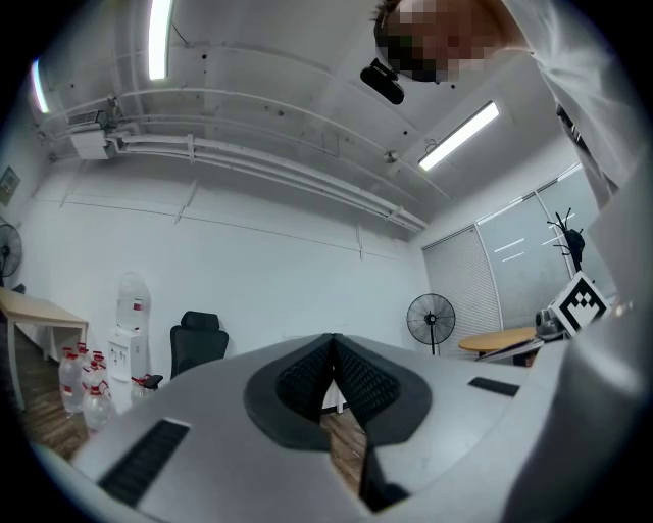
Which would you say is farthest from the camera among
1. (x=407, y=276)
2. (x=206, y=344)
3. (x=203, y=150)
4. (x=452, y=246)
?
(x=407, y=276)

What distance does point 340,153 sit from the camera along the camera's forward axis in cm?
232.8

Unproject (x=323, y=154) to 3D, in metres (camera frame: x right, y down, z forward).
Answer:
(-0.107, -1.790, 2.294)

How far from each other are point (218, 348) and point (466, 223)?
3643 mm

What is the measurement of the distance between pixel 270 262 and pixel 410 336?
2.442m

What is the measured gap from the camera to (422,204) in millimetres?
2839

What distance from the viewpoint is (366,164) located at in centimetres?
250.1

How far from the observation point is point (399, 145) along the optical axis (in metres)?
2.095

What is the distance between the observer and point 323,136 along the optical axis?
80.29 inches

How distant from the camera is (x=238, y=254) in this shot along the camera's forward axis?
1.509m

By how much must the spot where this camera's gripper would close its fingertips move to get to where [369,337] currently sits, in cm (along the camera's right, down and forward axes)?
(52.5, 98.3, 180.8)

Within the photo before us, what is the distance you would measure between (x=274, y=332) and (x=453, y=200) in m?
3.436

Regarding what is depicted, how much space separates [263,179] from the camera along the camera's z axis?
199.1 centimetres

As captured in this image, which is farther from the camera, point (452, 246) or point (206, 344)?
point (452, 246)

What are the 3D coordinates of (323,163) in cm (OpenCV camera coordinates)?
(-11.2, -171.6, 246.0)

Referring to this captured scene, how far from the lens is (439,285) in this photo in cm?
234.4

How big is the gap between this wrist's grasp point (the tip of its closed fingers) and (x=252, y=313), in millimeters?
1578

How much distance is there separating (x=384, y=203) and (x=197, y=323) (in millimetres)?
2626

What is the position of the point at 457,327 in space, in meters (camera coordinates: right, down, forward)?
(2.032, 1.064, 1.934)

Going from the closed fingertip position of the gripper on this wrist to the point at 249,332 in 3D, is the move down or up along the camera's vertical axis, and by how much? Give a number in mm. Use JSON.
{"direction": "down", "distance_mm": 646}

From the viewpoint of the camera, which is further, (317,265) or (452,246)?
(452,246)

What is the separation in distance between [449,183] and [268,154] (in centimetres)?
310.0

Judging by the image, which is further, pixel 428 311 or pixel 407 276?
pixel 407 276

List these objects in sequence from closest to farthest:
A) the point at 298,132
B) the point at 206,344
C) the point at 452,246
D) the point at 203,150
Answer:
the point at 206,344, the point at 203,150, the point at 298,132, the point at 452,246

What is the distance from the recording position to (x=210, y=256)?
1362mm

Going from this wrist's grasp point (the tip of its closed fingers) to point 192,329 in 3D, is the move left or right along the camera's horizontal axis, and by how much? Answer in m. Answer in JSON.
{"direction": "left", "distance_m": 1.211}

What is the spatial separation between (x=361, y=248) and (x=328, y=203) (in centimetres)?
90.1
